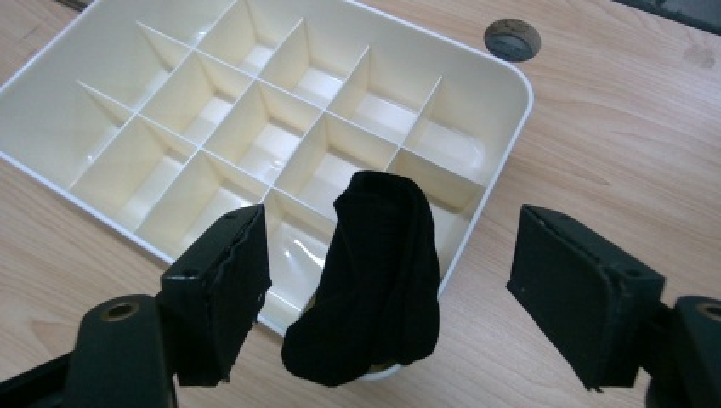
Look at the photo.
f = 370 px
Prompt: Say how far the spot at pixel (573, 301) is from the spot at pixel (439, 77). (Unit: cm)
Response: 21.3

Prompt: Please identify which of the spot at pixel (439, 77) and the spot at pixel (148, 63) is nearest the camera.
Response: spot at pixel (439, 77)

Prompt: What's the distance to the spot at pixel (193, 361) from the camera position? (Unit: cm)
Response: 7.0

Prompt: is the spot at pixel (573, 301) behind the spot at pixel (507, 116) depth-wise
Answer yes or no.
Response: no

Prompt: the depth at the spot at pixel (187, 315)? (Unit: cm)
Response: 6.7

